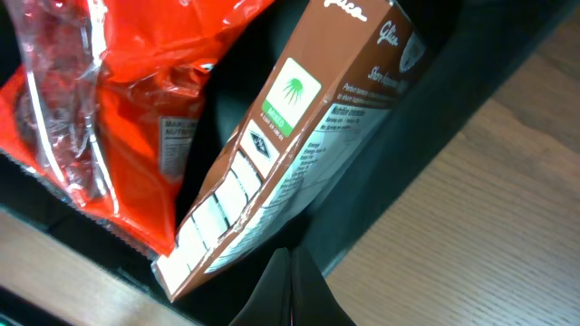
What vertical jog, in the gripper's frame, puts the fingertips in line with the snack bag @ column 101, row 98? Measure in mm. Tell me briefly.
Shift 47 mm up.
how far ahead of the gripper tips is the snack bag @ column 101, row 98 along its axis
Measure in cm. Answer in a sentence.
Along the gripper's pointing direction, the snack bag @ column 101, row 98 lies ahead of the fingertips by 3.6 cm.
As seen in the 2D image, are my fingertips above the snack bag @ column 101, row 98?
No.
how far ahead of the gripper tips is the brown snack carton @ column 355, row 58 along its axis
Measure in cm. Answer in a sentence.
Along the gripper's pointing direction, the brown snack carton @ column 355, row 58 lies ahead of the fingertips by 2.0 cm.
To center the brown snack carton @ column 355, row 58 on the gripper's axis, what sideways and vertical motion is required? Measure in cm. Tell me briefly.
Shift 2.0 cm right and 6.3 cm up.
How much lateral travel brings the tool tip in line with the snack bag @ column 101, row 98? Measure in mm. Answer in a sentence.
The horizontal offset in the image from the tool tip to the snack bag @ column 101, row 98 is 69 mm left.
